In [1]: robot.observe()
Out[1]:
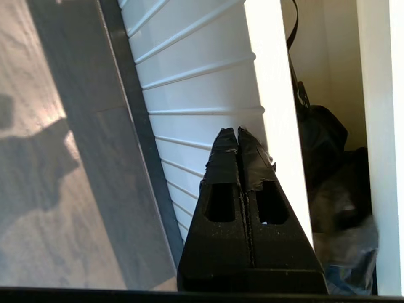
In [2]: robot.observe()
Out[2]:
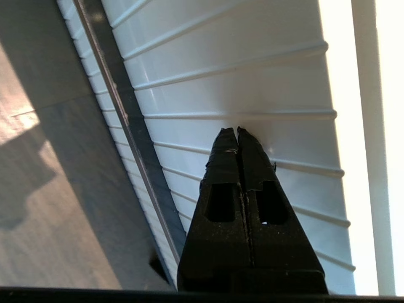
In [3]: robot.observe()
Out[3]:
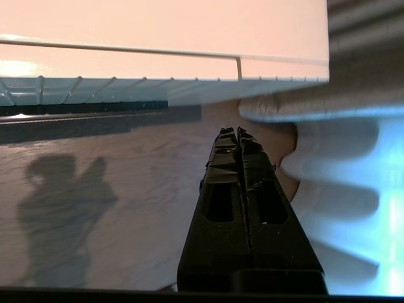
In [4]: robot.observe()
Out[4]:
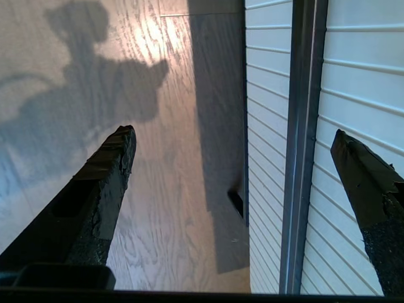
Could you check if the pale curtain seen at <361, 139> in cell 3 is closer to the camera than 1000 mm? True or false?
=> true
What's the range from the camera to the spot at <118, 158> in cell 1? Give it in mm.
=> 498
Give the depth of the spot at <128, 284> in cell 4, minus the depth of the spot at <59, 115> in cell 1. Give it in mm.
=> 143
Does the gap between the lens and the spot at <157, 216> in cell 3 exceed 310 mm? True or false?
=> true
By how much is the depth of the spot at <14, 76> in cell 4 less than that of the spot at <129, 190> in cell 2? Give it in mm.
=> 99
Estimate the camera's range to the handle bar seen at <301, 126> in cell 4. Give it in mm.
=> 217
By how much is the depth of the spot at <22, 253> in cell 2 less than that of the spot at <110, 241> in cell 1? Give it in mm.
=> 99
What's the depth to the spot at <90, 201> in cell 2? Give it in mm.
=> 456
